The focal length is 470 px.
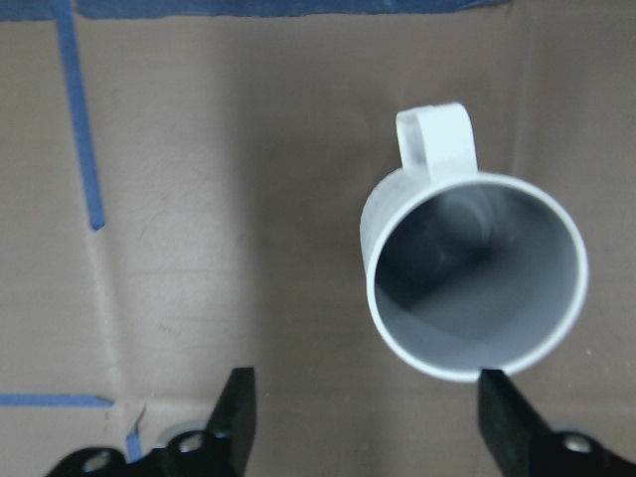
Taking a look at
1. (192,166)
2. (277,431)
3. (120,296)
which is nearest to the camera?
(192,166)

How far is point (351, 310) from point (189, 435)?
19.6cm

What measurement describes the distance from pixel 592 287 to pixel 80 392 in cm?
34.6

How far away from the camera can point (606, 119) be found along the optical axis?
0.26 m

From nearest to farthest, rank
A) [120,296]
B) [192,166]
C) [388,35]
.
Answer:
[388,35]
[192,166]
[120,296]

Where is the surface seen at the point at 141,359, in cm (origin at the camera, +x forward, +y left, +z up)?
(31.2, 12.4, -8.1)

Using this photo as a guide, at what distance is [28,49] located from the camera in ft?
0.84

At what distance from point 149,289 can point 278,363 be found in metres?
0.10

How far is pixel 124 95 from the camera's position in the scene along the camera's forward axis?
262mm

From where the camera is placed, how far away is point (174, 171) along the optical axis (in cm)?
27.5

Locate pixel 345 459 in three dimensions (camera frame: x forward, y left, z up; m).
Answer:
(0.332, -0.013, -0.159)

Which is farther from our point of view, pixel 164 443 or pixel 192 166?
pixel 164 443

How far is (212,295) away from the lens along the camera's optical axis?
0.30 metres

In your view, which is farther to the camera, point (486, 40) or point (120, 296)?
point (120, 296)

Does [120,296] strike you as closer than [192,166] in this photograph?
No

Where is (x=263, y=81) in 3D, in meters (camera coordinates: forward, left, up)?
(0.260, 0.035, 0.087)

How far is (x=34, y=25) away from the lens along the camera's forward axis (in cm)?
25.2

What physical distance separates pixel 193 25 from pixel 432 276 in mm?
198

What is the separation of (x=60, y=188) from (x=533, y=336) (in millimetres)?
270

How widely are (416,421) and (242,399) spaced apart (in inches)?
8.92

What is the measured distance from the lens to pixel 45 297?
0.30 m

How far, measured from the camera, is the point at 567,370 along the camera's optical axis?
30.9 centimetres

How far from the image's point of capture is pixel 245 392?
134 mm
